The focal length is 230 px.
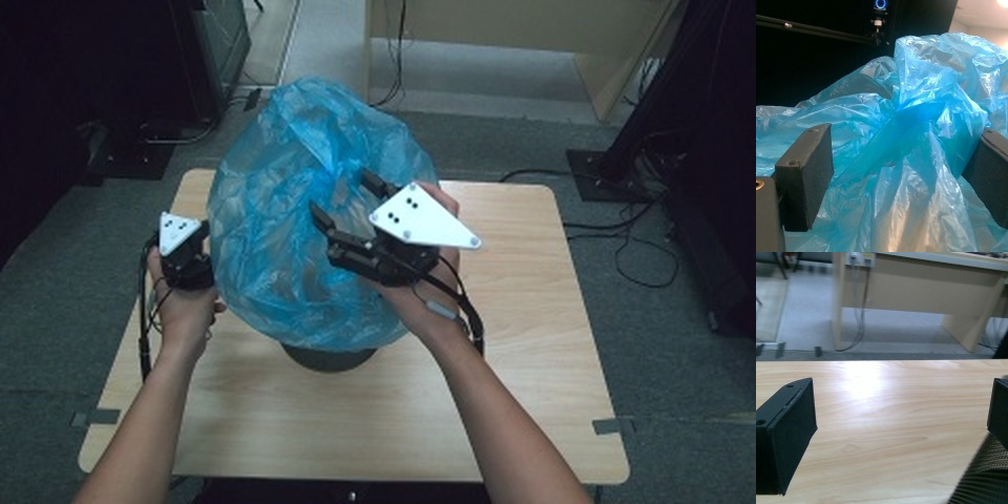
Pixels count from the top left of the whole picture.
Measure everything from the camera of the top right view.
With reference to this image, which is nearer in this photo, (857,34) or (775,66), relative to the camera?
(775,66)

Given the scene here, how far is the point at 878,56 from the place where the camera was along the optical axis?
140.5 cm

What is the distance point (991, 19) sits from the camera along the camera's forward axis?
4.716m

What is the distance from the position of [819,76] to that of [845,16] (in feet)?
1.144

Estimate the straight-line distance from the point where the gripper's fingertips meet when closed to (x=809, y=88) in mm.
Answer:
1201

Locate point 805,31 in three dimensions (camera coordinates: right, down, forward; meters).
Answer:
(-0.350, -0.432, 1.040)

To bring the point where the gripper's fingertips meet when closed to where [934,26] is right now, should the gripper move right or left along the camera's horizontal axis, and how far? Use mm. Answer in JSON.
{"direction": "right", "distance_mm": 283}

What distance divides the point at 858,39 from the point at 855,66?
170 millimetres

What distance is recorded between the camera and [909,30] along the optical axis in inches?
52.69

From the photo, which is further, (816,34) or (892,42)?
(892,42)

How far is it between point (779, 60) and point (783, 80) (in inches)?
3.90

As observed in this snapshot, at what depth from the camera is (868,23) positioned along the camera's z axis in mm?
1311

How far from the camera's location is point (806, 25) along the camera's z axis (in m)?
1.037

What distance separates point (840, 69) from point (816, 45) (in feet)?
0.679

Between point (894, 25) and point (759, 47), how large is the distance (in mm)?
745

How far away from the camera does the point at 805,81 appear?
119.6 centimetres

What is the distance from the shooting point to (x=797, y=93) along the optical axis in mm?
1190

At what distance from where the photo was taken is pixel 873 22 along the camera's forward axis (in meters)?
1.311

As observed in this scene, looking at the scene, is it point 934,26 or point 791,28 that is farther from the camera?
point 934,26

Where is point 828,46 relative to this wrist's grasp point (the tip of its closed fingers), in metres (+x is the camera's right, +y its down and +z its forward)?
(-0.293, -0.425, 1.086)

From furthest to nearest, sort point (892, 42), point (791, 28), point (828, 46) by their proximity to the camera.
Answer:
point (892, 42) → point (828, 46) → point (791, 28)

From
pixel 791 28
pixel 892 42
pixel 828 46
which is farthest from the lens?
pixel 892 42

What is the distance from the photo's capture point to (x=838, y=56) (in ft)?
4.161

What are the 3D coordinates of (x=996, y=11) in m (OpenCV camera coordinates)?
(2.311, -2.314, 4.579)

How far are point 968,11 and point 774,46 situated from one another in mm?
5133

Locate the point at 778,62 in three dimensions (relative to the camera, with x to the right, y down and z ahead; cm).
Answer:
(-48.4, -29.7, 105.7)
